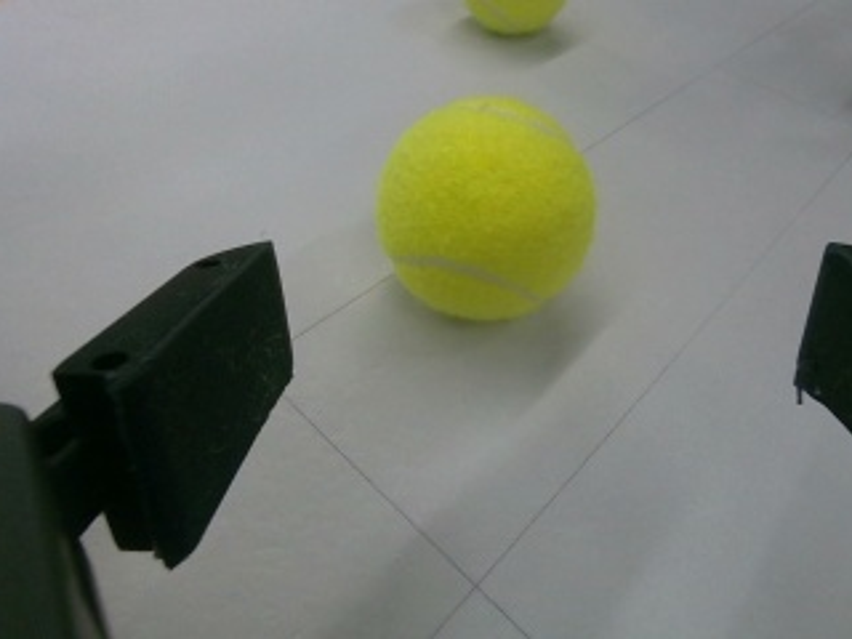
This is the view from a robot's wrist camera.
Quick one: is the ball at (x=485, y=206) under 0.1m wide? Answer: Yes.
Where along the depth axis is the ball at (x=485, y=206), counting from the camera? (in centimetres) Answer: 14.7
